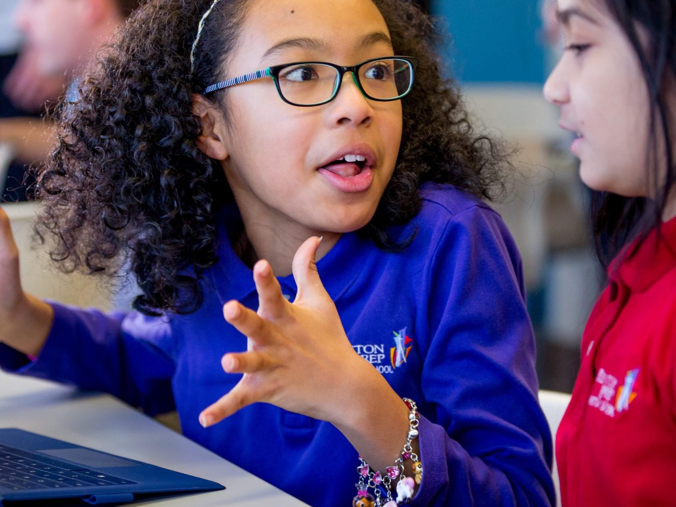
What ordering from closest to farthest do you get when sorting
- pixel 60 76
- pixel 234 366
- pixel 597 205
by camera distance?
pixel 234 366, pixel 597 205, pixel 60 76

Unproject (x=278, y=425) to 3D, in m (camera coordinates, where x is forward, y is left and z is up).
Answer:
(1.16, 0.07, -0.20)

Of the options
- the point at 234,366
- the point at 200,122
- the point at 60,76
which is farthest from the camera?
the point at 60,76

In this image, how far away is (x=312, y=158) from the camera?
113 centimetres

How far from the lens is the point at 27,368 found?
4.47 ft

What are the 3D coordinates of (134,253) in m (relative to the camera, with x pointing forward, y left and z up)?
(1.29, 0.26, 0.00)

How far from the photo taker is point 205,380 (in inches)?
48.3

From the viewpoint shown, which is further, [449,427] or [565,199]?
[565,199]

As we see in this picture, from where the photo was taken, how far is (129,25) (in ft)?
4.34

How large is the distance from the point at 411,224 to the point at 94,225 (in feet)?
1.43

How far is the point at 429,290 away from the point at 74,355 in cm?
54

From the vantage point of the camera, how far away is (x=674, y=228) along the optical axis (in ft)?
2.79

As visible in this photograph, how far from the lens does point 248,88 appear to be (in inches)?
45.6

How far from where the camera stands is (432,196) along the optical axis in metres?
1.18

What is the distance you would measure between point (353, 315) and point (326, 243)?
0.41ft

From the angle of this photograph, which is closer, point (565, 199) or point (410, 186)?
point (410, 186)

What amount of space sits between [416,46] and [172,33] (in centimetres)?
32

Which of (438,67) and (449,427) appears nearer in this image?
(449,427)

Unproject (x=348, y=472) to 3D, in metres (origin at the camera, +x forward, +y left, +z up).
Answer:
(1.09, -0.01, -0.24)

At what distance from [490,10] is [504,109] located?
1.74ft

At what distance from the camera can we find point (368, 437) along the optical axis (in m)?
0.91

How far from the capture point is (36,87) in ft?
11.8

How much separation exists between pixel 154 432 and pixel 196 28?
49 cm
